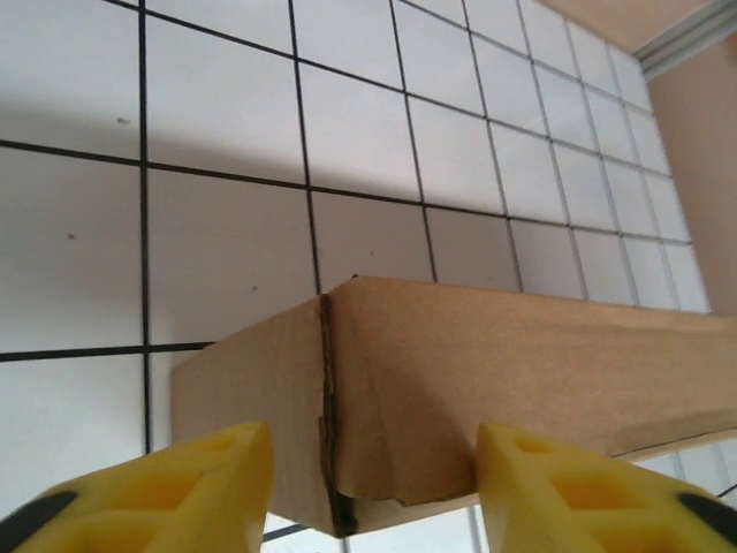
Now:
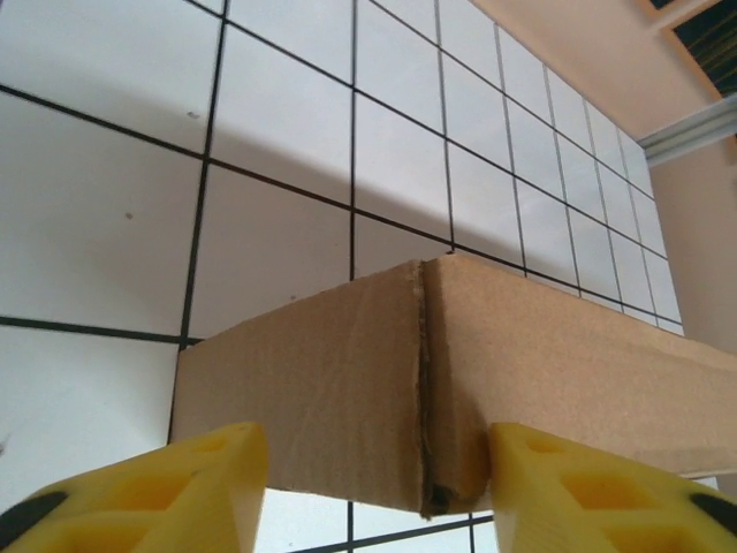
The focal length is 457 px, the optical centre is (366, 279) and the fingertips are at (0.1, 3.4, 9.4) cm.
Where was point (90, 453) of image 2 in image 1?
[72, 466]
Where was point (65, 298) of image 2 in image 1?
[20, 328]
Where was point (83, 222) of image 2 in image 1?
[25, 251]
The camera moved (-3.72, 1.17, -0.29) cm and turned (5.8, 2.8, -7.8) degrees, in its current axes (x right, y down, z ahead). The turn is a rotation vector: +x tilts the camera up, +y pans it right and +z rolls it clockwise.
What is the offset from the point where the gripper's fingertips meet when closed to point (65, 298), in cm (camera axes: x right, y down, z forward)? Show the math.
Match in image 1: (20, 328)
Lens distortion: small
With the camera's turn undone = (20, 328) rotated by (-5.8, -2.8, 7.8) degrees = (-28, 326)
Shift in x = -28 - 65 = -93 px
Pixels from centre = -28 - 366 = -394 px
Depth = (focal length · move right - pixels from centre · move ahead) / shift = (457 · (-3.72) - (-394) · (-0.29)) / (-93) = (-1700.04 - 114.26) / (-93) = -1814.3 / (-93) = 19.5 cm
Right of the camera ≈ -13.0 cm
Down from the camera ≈ 0.9 cm
From the fingertips = (right, down, depth) - fingertips = (-13.0, 0.9, 19.5) - (0.1, 3.4, 9.4) = (-13.1, -2.5, 10.1) cm
Would the fingertips close on that exact spot? no
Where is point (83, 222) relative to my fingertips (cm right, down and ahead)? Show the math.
Match in image 1: (25, 251)
Lens distortion: small
With the camera's turn undone = (25, 251) rotated by (-5.8, -2.8, 7.8) degrees = (-5, 248)
Shift in x = -5 - 83 = -88 px
Pixels from centre = -5 - 366 = -371 px
Depth = (focal length · move right - pixels from centre · move ahead) / shift = (457 · (-3.72) - (-371) · (-0.29)) / (-88) = (-1700.04 - 107.59) / (-88) = -1807.63 / (-88) = 20.5 cm
Right of the camera = (x - centre x) · depth / focal length = (83 - 366) · 20.5 / 457 = -12.7 cm
Down from the camera = (y - centre y) · depth / focal length = (222 - 279) · 20.5 / 457 = -2.6 cm
From the fingertips = (right, down, depth) - fingertips = (-12.7, -2.6, 20.5) - (0.1, 3.4, 9.4) = (-12.8, -6.0, 11.1) cm
Would the fingertips close on that exact spot? no
